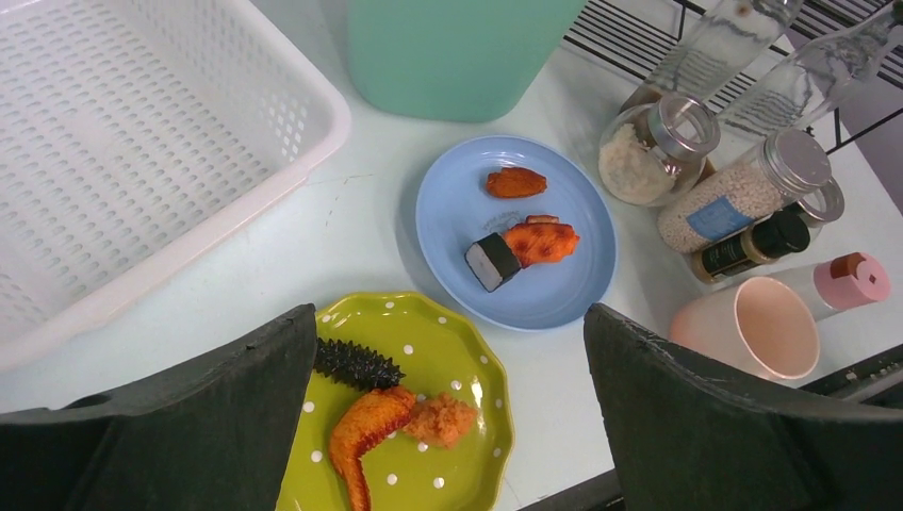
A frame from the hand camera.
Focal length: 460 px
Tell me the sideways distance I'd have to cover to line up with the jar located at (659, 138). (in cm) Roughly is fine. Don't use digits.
right: nineteen centimetres
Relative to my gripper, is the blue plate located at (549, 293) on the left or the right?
right
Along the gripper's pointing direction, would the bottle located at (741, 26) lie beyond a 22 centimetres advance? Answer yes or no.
yes
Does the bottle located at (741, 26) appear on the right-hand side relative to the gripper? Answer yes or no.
yes
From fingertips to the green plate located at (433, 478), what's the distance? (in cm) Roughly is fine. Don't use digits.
twenty-four centimetres
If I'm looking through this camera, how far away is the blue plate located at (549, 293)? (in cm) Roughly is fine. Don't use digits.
forty-three centimetres
